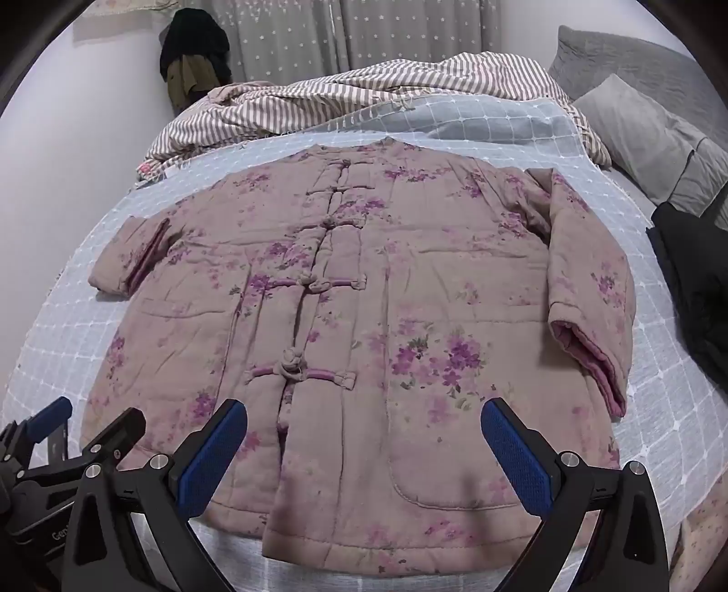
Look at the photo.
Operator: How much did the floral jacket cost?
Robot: Can't tell from the photo.
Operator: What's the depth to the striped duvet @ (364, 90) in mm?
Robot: 642 millimetres
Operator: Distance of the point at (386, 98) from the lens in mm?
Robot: 635 millimetres
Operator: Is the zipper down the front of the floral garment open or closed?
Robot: There is no zipper to be seen, as the front has knotted fabric fastenings instead.
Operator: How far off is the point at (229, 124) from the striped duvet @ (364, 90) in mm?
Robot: 474 millimetres
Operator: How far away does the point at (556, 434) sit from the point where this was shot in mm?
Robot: 158 millimetres
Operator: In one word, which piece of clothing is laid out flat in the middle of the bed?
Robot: Jacket
